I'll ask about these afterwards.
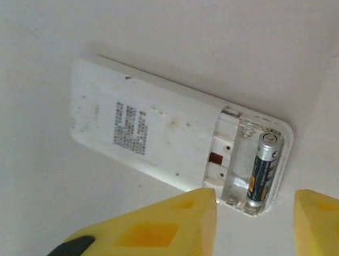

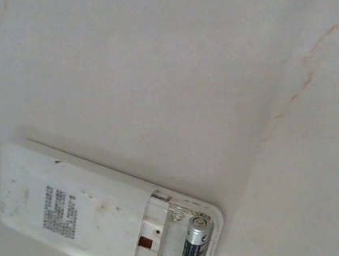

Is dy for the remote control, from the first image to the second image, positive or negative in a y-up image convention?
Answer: negative
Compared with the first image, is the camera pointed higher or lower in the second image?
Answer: higher
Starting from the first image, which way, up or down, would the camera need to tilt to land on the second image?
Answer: up
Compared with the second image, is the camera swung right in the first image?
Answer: no
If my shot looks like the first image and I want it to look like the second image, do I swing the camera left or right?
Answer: right
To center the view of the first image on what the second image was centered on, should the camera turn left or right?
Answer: right
